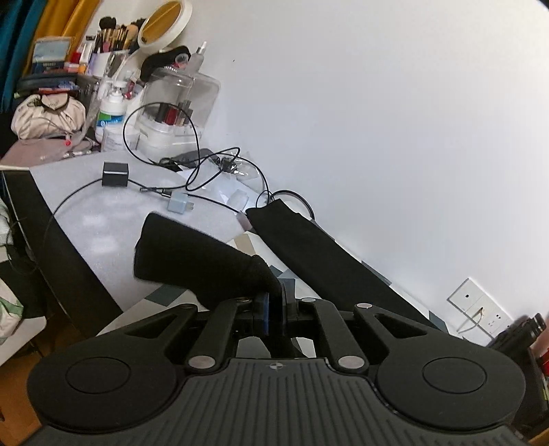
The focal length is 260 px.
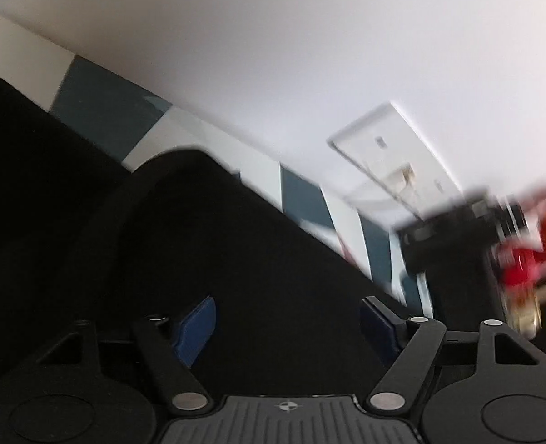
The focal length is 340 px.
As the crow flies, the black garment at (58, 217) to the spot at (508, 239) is 0.62 m.
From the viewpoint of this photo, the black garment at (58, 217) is 0.18 m away.
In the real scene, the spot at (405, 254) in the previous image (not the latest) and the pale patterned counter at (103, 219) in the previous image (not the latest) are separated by 0.66 m, point to point.
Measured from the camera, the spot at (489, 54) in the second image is 0.27 m away.
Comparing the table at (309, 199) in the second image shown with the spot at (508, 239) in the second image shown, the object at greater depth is the spot at (508, 239) in the second image shown.
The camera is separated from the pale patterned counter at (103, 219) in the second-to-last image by 0.34 m.
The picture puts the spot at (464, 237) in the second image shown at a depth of 0.53 m.
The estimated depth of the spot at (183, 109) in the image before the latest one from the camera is 0.57 m.
